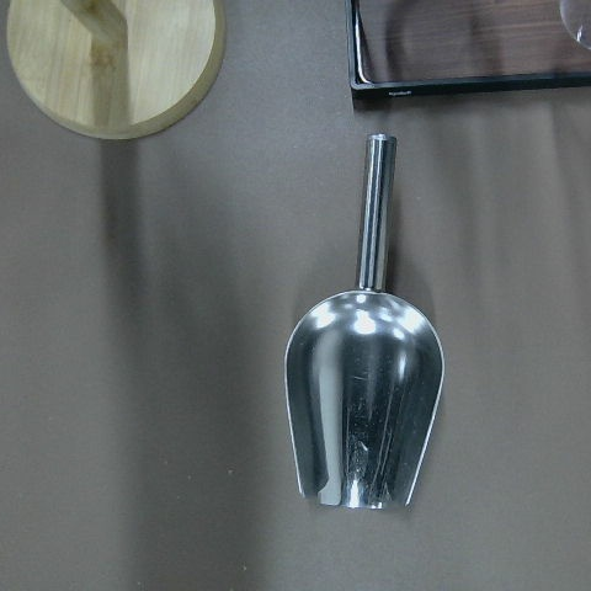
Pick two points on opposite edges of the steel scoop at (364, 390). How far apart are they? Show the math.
Physical size ≈ 21.4 cm
Endpoints: (364, 174), (364, 509)
Size in the image = 509 − 174 = 335 px
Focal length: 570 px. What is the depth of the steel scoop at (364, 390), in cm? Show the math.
Distance = focal length × physical size ÷ size in the image = 570 × 21.4 ÷ 335 = 36.4 cm
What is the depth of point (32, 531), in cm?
37.7
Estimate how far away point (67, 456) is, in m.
0.38
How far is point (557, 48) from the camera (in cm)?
39.7
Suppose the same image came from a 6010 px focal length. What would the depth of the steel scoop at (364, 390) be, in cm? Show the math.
Distance = focal length × physical size ÷ size in the image = 6010 × 21.4 ÷ 335 = 383.9 cm
